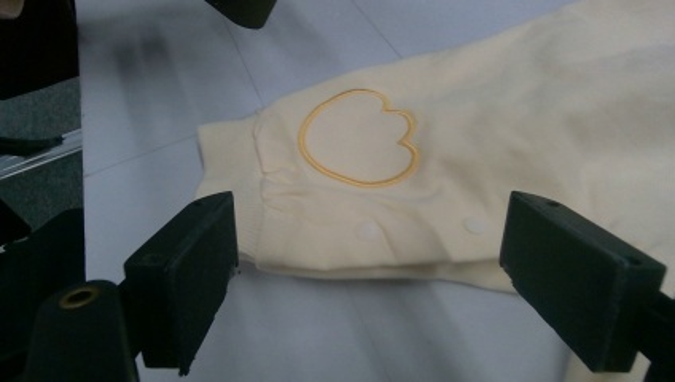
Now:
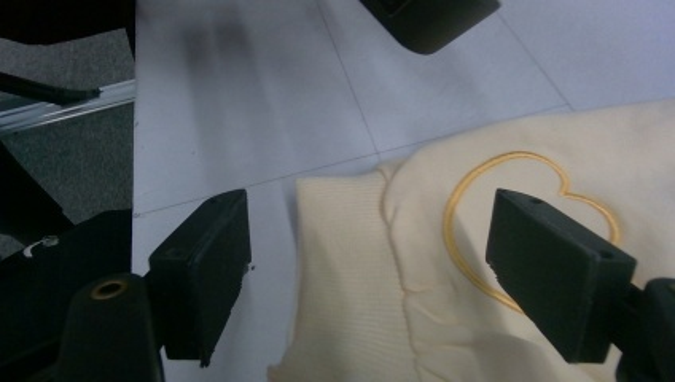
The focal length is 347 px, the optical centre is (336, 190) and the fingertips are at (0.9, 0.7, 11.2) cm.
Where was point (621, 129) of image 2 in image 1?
[424, 67]
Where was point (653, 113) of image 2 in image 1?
[444, 54]
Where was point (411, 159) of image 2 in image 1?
[274, 104]
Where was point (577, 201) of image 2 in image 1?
[392, 113]
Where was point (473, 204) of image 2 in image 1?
[320, 124]
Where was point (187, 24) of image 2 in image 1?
[118, 42]
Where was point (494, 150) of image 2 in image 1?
[336, 91]
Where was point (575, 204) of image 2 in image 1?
[390, 115]
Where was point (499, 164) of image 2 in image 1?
[340, 99]
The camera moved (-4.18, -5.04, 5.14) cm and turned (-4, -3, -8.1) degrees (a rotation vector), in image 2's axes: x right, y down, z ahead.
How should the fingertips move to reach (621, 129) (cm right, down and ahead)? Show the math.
Match in image 1: (424, 67)
Lens distortion: small
With the camera's turn undone = (424, 67) rotated by (4, 3, 8.1) degrees = (465, 53)
Disparity in x = 465 − 621 = -156 px
Pixels from centre = 465 − 336 = 129 px
Depth = (focal length × move right − pixels from centre × move ahead) / disparity = (347 × (-4.18) − 129 × 5.14) / (-156) = (-1450.46 − 663.06) / (-156) = -2113.52 / (-156) = 13.5 cm
Right of the camera = (x − centre x) × depth / focal length = (621 − 336) × 13.5 / 347 = 11.1 cm
Down from the camera = (y − centre y) × depth / focal length = (129 − 190) × 13.5 / 347 = -2.4 cm
Offset = (right, down, depth) − fingertips = (11.1, -2.4, 13.5) − (0.9, 0.7, 11.2) = (10.2, -3.1, 2.3) cm
Would closing now pinch that exact spot? no
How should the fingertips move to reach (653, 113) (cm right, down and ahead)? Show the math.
Match in image 1: (444, 54)
Lens distortion: small
With the camera's turn undone = (444, 54) rotated by (4, 3, 8.1) degrees = (489, 41)
Disparity in x = 489 − 653 = -164 px
Pixels from centre = 489 − 336 = 153 px
Depth = (focal length × move right − pixels from centre × move ahead) / disparity = (347 × (-4.18) − 153 × 5.14) / (-164) = (-1450.46 − 786.42) / (-164) = -2236.88 / (-164) = 13.6 cm
Right of the camera = (x − centre x) × depth / focal length = (653 − 336) × 13.6 / 347 = 12.4 cm
Down from the camera = (y − centre y) × depth / focal length = (113 − 190) × 13.6 / 347 = -3.0 cm
Offset = (right, down, depth) − fingertips = (12.4, -3.0, 13.6) − (0.9, 0.7, 11.2) = (11.5, -3.7, 2.4) cm
Would closing now pinch that exact spot? no
